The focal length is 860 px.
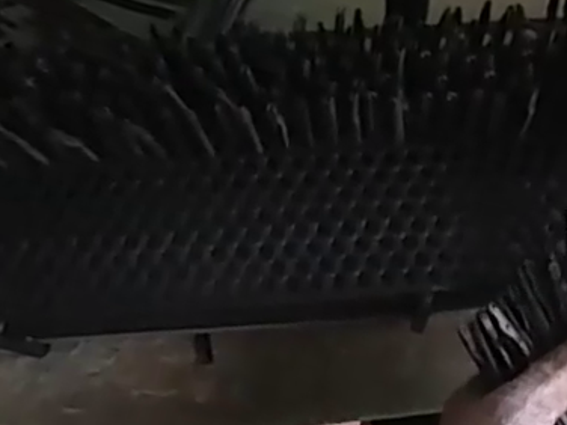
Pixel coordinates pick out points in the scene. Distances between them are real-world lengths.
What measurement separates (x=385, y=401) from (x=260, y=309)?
11.2 centimetres

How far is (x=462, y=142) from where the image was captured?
1.393ft

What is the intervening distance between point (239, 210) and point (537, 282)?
5.94 inches

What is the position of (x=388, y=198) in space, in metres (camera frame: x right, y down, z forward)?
(0.054, -0.007, 0.433)

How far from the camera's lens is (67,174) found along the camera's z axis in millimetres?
455

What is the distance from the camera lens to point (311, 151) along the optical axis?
444 mm

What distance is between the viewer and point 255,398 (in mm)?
499

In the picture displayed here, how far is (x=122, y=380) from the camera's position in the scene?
508mm

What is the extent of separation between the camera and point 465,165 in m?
0.424

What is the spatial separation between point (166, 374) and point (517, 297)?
8.63 inches

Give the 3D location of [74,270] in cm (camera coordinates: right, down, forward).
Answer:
(-10.1, 3.0, 44.4)

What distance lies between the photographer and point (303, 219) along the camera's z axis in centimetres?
43.3

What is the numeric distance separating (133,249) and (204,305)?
0.047m

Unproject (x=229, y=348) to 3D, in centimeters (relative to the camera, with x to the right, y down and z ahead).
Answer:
(-3.0, 8.0, 50.2)

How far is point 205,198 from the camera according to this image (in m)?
0.437

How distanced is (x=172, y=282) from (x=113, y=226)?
0.042m

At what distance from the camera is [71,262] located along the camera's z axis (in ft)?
1.456
